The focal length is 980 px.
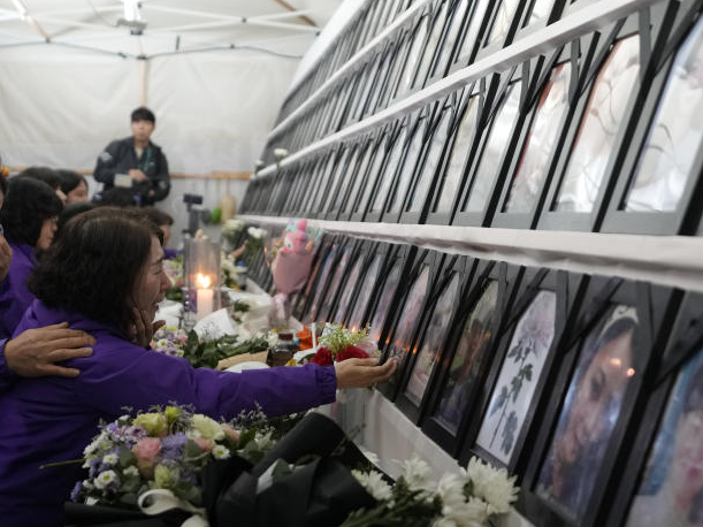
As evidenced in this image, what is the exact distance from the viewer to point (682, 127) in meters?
1.61

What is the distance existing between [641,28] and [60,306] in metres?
1.54

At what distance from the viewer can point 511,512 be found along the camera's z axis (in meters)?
1.79

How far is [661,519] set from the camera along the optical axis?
4.57 ft

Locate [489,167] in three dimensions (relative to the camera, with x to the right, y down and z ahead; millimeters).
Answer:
(359, -249, 2538)

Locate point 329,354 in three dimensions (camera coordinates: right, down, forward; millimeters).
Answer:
(-63, 264, 2806)

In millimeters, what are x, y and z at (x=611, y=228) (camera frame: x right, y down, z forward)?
(462, -62, 1733)

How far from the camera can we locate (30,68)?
40.0 ft

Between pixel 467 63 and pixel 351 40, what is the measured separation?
3.72 metres

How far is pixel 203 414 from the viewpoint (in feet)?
7.71

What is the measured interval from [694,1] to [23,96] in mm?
11653

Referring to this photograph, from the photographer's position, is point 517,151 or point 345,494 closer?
point 345,494

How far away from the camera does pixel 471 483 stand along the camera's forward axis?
1752 millimetres

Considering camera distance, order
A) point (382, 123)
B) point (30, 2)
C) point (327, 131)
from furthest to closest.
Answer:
point (30, 2)
point (327, 131)
point (382, 123)

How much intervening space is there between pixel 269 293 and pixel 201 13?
612 centimetres

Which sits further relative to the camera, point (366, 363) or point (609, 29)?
point (366, 363)

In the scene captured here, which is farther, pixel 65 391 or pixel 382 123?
pixel 382 123

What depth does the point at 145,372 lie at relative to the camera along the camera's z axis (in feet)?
7.78

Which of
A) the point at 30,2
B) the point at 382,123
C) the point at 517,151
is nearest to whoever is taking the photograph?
the point at 517,151

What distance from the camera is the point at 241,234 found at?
336 inches

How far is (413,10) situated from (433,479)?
8.18ft

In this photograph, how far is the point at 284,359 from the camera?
3418 millimetres

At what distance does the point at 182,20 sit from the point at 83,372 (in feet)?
34.2
